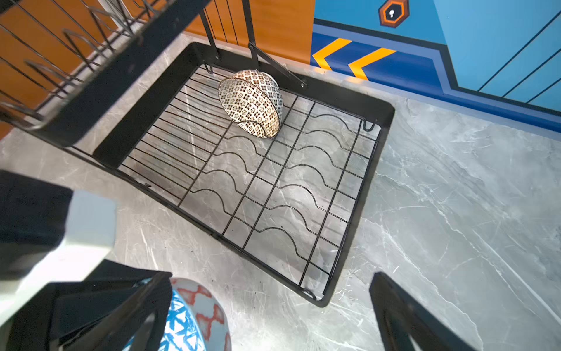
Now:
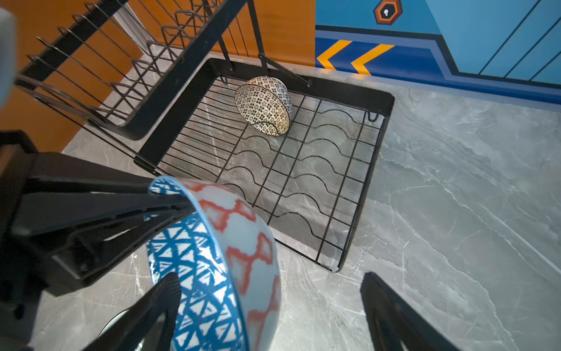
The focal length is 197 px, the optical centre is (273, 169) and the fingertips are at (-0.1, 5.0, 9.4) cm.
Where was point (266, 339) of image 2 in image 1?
out of view
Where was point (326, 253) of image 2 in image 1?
[311, 275]
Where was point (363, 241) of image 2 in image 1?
[351, 263]
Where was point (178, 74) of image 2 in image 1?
[133, 58]
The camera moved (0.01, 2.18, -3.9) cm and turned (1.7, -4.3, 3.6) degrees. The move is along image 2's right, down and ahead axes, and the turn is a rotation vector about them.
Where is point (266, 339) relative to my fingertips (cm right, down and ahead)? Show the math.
Same point in image 1: out of view, so can't triangulate
Depth by eye ≈ 8.7 cm
Right of the camera ≈ -0.3 cm
Down from the camera ≈ 7.0 cm
From the fingertips = (right, down, depth) - fingertips = (-0.3, 7.0, 8.7) - (-0.1, 5.0, 9.4) = (-0.2, 2.0, -0.7) cm
Between the fingers? maybe
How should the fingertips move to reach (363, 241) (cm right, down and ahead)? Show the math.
Same point in image 1: (351, 263)
Lens distortion: small
With the camera's turn undone = (351, 263) rotated by (-1.7, 4.3, -3.6) degrees = (376, 268)
Disparity in y = 268 - 241 = 27 px
Pixels from centre = 268 - 169 = 99 px
Depth = (focal length · move down - pixels from centre · move ahead) / disparity = (197 · 2.18 - 99 · (-3.9)) / 27 = (429.46 - (-386.1)) / 27 = 815.56 / 27 = 30.2 cm
Right of the camera ≈ 13.8 cm
Down from the camera ≈ 10.3 cm
From the fingertips = (right, down, depth) - fingertips = (13.8, 10.3, 30.2) - (-0.1, 5.0, 9.4) = (13.9, 5.3, 20.8) cm
Between the fingers? no
